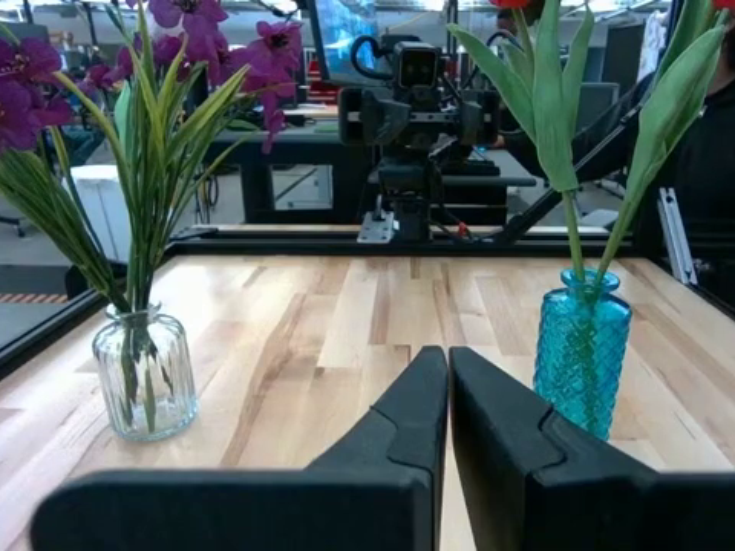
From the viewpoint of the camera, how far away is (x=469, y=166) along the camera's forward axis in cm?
103.8

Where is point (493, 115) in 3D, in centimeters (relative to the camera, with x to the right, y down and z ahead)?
(14.6, -18.5, 56.5)

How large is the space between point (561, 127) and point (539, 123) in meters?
0.01

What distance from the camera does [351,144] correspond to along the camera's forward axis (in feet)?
1.79

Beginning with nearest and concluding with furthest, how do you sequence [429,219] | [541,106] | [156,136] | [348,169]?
1. [541,106]
2. [156,136]
3. [429,219]
4. [348,169]

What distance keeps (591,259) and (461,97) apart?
33.6cm

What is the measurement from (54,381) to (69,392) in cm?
2.9

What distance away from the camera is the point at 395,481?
1.38 inches

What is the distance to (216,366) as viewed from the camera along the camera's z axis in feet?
1.54

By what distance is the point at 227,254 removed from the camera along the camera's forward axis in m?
0.78

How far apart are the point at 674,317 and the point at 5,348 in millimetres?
689

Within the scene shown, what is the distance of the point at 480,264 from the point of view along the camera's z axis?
0.71 meters

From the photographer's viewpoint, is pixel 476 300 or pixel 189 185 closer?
pixel 189 185

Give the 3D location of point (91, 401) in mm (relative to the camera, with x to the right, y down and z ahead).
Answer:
(-226, 104, 421)

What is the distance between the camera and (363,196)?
3.495ft

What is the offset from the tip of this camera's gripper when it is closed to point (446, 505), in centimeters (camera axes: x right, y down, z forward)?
(3.1, 12.3, 19.4)

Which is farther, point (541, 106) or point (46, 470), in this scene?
point (46, 470)

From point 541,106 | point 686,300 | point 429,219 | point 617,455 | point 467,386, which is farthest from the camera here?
point 429,219

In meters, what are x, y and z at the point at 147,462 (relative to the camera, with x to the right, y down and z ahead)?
(-0.150, 0.129, 0.349)

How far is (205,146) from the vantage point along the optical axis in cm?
32.3

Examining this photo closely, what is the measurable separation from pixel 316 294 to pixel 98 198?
9.830ft

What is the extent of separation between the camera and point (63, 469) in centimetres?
34.8

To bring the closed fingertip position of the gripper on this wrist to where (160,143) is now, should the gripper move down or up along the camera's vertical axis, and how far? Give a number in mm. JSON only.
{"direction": "up", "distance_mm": 100}

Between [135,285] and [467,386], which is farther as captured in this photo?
[135,285]

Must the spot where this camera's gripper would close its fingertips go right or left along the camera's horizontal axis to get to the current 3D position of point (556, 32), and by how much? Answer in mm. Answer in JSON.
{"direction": "right", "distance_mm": 82}

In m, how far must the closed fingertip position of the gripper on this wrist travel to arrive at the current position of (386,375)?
0.34

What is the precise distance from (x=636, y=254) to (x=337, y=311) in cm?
48.1
